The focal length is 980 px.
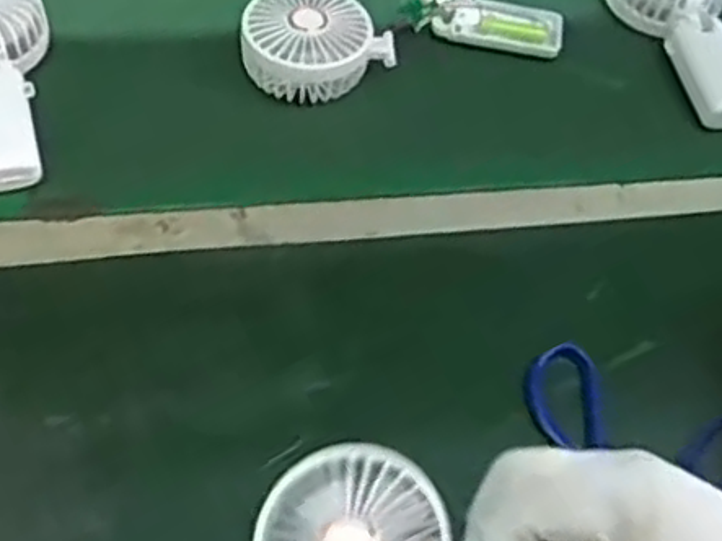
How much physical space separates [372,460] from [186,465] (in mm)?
108

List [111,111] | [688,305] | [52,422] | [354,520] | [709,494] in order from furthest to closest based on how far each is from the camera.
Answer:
[111,111]
[688,305]
[52,422]
[354,520]
[709,494]

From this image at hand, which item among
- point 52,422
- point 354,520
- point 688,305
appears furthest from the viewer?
point 688,305

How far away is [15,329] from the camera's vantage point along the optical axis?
1.738 ft

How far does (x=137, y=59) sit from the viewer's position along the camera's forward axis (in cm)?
67.5

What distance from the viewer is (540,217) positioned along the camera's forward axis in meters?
0.627

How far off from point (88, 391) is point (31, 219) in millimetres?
129

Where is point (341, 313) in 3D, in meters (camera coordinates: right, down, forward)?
(-0.011, 0.025, 0.559)

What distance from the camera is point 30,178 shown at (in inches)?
23.28

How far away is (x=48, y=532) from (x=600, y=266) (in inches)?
13.47

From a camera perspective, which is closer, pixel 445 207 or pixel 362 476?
pixel 362 476

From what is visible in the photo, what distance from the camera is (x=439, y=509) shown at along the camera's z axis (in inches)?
17.14

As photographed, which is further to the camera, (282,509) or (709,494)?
(282,509)

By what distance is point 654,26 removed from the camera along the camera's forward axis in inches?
29.14

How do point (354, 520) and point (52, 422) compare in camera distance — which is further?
point (52, 422)

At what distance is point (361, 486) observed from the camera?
446 millimetres

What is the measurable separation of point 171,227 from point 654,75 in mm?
372

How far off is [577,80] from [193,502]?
1.376 ft

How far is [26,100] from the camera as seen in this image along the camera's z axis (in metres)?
0.620

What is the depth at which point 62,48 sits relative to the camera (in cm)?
66.9

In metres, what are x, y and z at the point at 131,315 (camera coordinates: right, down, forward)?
(-0.127, 0.025, 0.540)

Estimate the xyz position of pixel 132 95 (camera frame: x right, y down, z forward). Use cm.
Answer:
(-15.8, -12.1, 67.3)

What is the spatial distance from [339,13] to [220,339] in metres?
0.257
